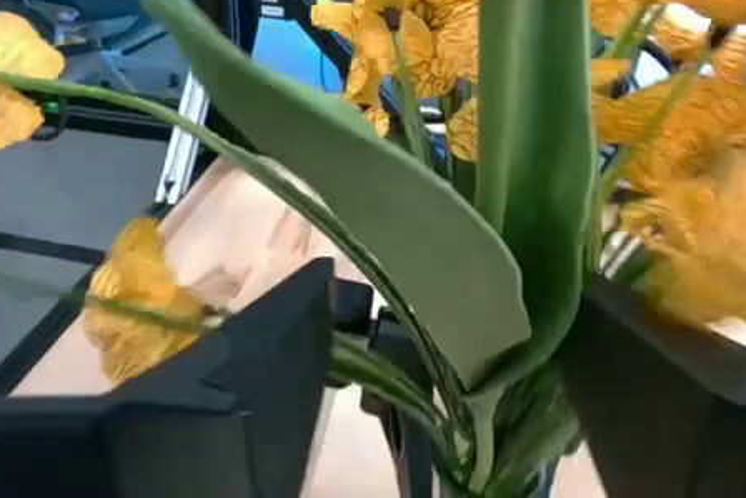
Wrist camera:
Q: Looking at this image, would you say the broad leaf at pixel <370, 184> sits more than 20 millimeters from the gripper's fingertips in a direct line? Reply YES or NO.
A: YES
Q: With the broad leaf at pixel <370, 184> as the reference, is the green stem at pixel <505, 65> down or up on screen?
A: up
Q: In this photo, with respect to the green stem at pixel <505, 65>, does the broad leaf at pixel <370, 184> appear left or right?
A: left
